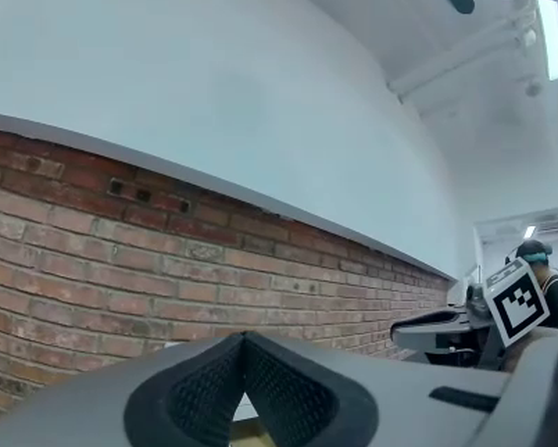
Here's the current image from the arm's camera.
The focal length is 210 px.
camera depth of the spot at (146, 102) (centimetres):
40.4
point-to-point distance the spot at (319, 249)–the spot at (326, 176) (centimetres):
30.0
the spot at (71, 245) camera depth (centimetres):
35.9
further back: the spot at (319, 249) or the spot at (201, 226):
spot at (319, 249)
the spot at (326, 176) or the spot at (278, 172) nearer camera:
spot at (278, 172)
the spot at (71, 245) ↔ the spot at (297, 157) distance (centimetres):
70.5
